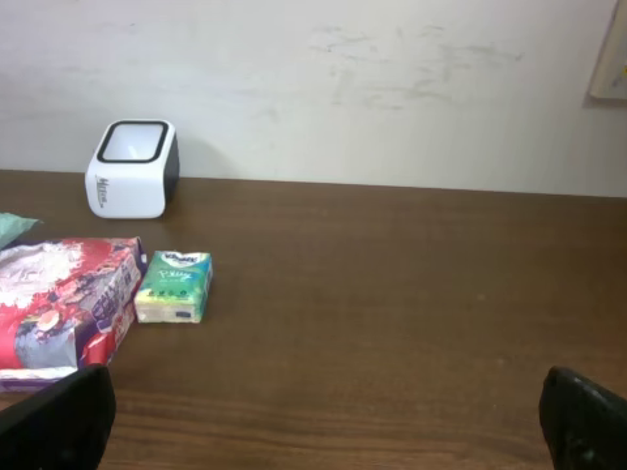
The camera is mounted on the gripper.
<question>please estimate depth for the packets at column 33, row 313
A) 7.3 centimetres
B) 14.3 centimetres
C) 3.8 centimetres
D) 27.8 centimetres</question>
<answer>D) 27.8 centimetres</answer>
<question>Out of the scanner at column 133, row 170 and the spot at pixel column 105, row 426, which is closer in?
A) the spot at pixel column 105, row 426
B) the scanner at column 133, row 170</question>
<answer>A) the spot at pixel column 105, row 426</answer>
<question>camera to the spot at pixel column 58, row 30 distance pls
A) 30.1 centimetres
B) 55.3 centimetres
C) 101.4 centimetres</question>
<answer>B) 55.3 centimetres</answer>
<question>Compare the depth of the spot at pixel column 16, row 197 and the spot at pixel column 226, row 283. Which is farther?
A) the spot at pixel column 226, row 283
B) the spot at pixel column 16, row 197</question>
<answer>B) the spot at pixel column 16, row 197</answer>
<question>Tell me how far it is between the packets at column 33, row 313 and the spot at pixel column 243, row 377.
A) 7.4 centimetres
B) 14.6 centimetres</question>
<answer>B) 14.6 centimetres</answer>
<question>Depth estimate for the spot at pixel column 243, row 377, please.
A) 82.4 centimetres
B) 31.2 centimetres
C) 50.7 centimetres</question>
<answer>B) 31.2 centimetres</answer>
